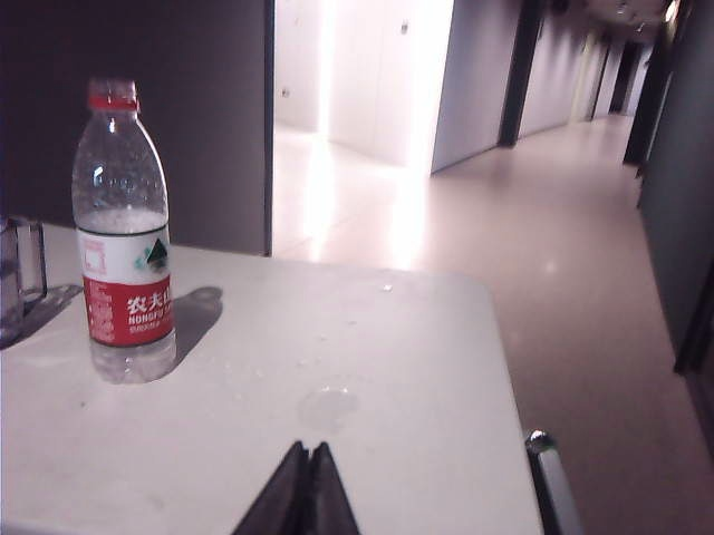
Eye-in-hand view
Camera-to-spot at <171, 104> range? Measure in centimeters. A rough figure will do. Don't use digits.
two hundred seven centimetres
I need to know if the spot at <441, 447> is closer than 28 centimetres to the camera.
no
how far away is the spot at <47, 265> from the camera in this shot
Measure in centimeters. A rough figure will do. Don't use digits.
sixty-three centimetres
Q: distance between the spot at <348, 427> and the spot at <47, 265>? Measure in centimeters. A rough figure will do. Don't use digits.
forty-six centimetres
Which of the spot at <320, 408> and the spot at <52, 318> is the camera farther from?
the spot at <52, 318>
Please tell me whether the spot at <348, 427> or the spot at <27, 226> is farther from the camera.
the spot at <27, 226>
